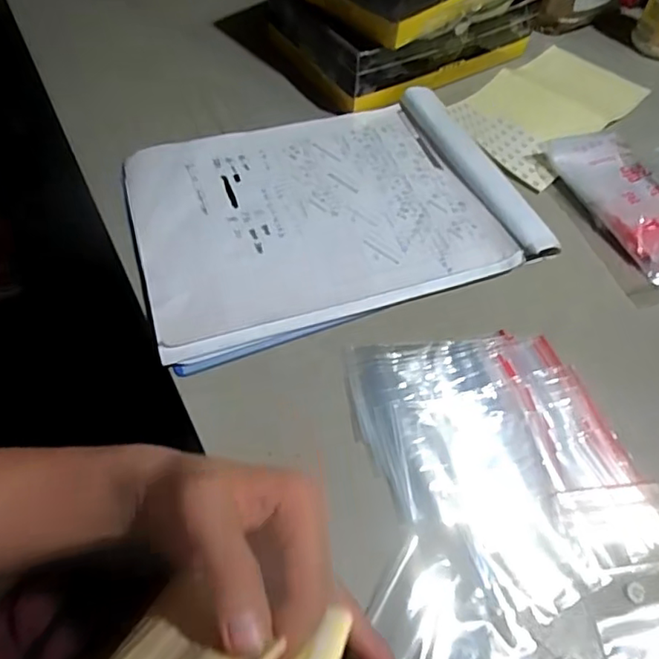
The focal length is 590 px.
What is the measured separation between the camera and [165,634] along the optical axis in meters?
0.303

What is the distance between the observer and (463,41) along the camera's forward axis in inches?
21.81

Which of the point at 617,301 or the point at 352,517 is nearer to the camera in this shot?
the point at 352,517

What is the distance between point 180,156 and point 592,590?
0.433 metres

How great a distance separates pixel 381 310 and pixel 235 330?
0.355ft

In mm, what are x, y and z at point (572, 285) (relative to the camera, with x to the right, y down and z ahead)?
(193, -39, 472)

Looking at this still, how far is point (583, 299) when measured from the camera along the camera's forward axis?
0.465 meters

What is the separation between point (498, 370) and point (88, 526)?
0.273 meters

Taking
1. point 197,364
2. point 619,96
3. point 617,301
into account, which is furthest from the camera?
point 619,96

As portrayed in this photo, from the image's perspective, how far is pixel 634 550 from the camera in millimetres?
368

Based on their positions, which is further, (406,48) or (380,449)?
(406,48)

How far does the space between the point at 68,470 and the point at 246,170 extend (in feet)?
0.921

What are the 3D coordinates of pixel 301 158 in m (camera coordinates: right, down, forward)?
(-0.026, -0.160, 0.523)

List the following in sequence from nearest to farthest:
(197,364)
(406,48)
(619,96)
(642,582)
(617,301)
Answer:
1. (642,582)
2. (197,364)
3. (617,301)
4. (406,48)
5. (619,96)

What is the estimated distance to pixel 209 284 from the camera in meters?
0.441

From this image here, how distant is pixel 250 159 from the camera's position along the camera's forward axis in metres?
0.519

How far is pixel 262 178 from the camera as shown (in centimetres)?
50.8

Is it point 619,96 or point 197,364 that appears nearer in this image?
point 197,364

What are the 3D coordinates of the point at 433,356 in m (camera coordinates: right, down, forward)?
(0.073, 0.015, 0.426)

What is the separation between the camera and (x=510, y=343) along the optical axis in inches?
17.14

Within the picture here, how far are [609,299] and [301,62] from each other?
0.375 m

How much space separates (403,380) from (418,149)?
239 millimetres

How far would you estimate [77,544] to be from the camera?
35.1cm
